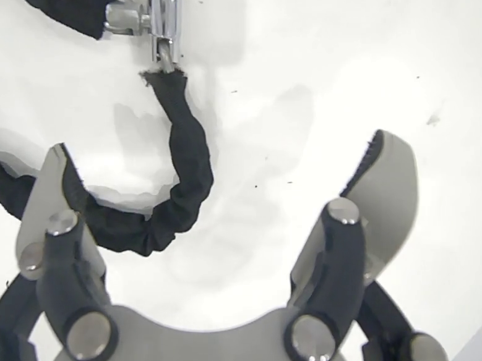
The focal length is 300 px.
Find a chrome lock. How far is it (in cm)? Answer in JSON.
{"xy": [125, 18], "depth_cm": 16.0}
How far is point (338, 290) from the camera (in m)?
0.066
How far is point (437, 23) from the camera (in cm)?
17.4
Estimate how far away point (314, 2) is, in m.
0.169
